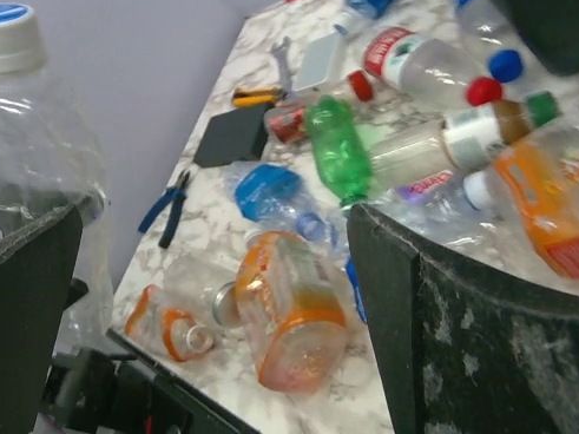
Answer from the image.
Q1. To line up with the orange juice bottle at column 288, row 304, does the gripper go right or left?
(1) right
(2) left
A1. 1

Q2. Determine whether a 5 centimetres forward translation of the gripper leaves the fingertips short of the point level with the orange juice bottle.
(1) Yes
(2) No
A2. 1

